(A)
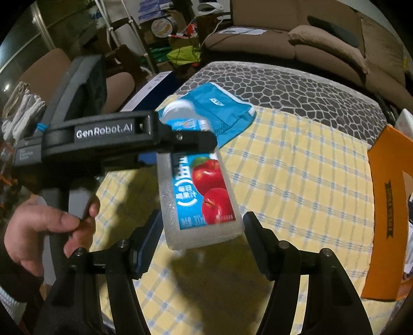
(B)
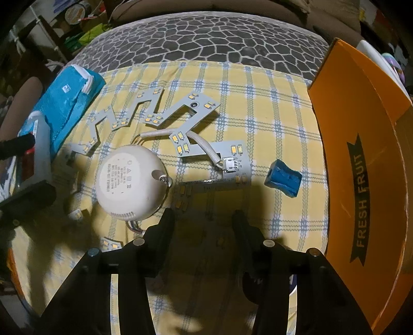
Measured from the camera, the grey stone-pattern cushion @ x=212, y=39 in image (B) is 201 mm away.
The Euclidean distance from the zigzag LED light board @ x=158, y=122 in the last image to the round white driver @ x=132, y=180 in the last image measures 69 mm.
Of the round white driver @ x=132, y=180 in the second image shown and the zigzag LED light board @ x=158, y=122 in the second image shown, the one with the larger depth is the zigzag LED light board.
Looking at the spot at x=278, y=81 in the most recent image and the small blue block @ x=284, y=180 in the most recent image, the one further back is the spot at x=278, y=81 in the most recent image.
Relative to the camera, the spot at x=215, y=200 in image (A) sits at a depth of 111 mm.
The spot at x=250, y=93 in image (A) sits 362 mm from the camera.
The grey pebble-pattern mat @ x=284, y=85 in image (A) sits 358 mm from the camera.
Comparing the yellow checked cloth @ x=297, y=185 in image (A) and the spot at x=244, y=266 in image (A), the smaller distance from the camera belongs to the spot at x=244, y=266 in image (A).
